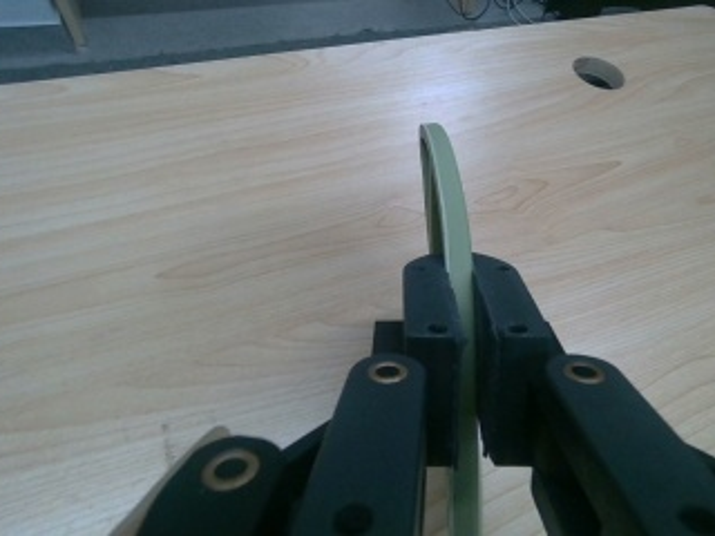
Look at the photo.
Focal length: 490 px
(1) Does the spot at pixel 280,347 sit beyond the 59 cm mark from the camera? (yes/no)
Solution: No.
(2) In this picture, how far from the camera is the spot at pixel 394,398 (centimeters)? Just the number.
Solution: 6.7
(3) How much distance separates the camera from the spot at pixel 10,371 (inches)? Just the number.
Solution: 9.1
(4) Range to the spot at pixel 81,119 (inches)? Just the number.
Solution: 12.8
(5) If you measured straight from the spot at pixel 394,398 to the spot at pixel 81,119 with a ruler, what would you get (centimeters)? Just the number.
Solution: 33.3
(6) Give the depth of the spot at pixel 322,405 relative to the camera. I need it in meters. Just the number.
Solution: 0.231
